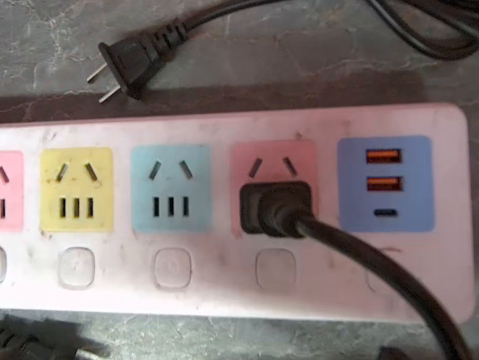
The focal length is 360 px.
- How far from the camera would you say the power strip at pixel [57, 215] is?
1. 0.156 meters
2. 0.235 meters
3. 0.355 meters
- 1.
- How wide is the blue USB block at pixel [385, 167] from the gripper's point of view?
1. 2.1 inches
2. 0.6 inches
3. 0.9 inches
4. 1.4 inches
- 4.
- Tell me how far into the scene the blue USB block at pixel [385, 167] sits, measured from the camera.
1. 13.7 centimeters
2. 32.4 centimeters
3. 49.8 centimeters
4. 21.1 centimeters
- 1.
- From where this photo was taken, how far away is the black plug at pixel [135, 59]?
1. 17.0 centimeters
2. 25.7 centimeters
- 1.
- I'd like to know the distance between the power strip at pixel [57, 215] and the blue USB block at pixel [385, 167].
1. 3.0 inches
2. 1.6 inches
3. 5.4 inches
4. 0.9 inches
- 3.
